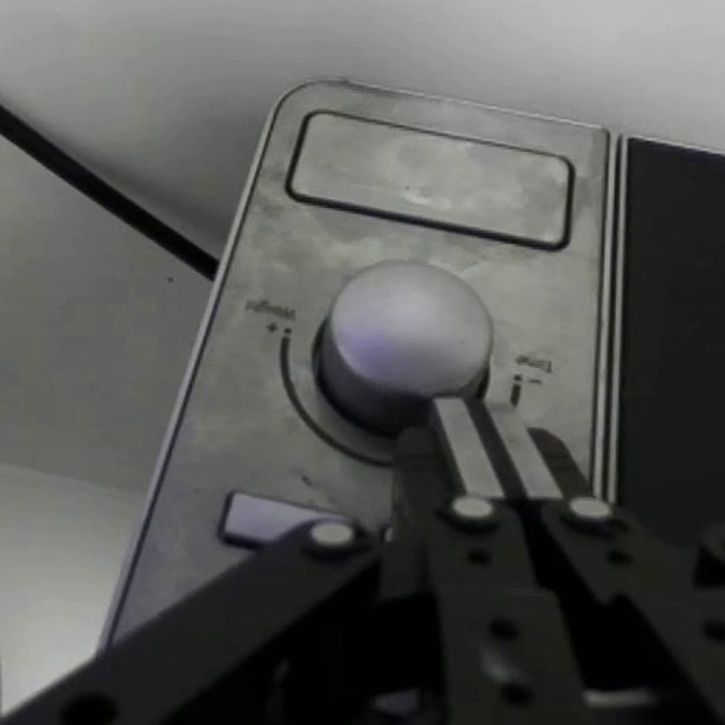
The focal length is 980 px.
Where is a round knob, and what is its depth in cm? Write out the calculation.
Pixel: (406, 337)
Edge pixels: (321, 385), (479, 298)
Size in pixels = sqrt((479 - 321)^2 + (385 - 298)^2) = 180 px
True size: about 3.3 cm
Depth = focal length * true size / size in pixels = 980 * 3.3 / 180 = 18.0 cm
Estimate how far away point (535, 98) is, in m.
0.240
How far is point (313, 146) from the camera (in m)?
0.216
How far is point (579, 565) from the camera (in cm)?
11.6
